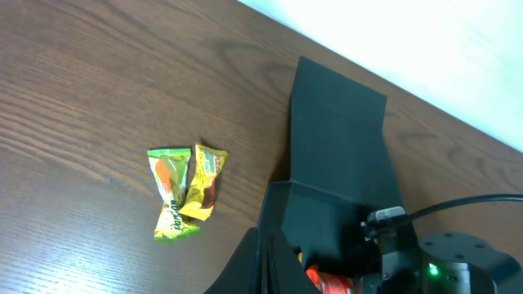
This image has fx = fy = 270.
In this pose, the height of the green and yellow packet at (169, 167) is 0.042 m.
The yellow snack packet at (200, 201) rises 0.044 m from the table.
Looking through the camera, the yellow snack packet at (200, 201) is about 0.345 m away.
